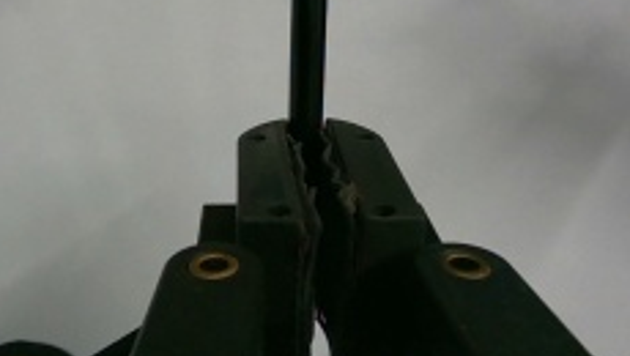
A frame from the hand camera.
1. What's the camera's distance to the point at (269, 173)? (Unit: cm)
9.1 centimetres
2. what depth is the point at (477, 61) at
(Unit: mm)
317 millimetres
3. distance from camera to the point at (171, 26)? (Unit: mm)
235 millimetres
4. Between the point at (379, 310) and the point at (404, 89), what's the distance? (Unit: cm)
20.6 centimetres
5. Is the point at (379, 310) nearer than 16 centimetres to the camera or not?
yes
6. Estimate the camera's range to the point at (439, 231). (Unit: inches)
9.1 inches
